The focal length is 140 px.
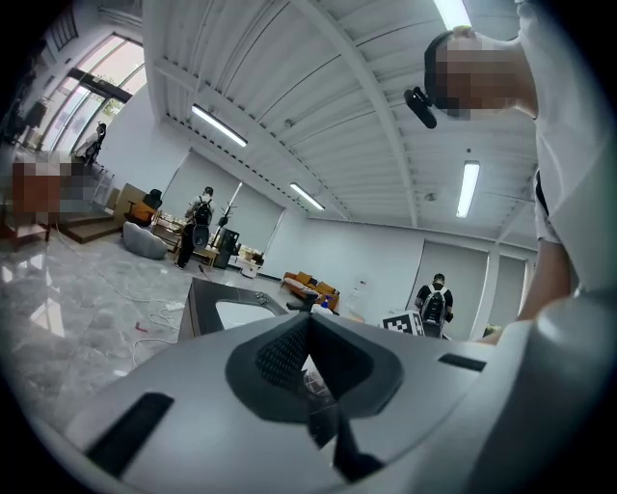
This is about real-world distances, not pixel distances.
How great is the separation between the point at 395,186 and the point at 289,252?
4057 millimetres

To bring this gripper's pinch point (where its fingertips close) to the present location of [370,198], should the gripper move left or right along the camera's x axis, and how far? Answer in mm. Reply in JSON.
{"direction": "right", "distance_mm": 1431}

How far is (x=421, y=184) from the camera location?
6.507ft

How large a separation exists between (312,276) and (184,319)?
13.453 feet

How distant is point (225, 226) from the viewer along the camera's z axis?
3986 mm

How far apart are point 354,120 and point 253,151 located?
251.9 cm

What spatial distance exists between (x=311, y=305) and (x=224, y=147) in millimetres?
4379

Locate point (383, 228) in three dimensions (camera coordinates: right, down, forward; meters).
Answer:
(2.045, -0.433, 3.684)

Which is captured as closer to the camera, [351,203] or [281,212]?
[351,203]

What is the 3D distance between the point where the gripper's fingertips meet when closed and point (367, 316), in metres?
3.725

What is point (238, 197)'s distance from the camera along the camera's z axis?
4.089 metres

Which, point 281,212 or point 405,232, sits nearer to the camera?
point 405,232

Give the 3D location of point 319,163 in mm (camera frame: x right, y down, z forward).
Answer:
(230, -1593, 2655)

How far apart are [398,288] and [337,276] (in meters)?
1.618

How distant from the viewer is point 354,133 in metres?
1.691

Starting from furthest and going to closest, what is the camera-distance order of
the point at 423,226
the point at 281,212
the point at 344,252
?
the point at 281,212, the point at 344,252, the point at 423,226

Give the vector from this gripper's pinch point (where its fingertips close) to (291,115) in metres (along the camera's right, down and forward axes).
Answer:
(-0.247, -1.949, 1.609)

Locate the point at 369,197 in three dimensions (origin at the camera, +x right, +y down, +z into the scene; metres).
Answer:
(1.402, -1.064, 3.074)

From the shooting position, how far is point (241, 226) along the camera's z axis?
4.305 m

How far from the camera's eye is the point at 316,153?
94.98 inches

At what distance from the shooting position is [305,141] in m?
2.195

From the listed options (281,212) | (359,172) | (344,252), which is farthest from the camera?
(281,212)

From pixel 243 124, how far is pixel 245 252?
3.455 m

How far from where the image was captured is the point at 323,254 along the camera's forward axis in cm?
455.2

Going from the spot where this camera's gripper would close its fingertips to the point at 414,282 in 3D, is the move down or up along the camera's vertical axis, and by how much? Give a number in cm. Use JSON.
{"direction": "down", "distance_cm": 81.2}

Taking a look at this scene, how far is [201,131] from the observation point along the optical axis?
8.515 feet
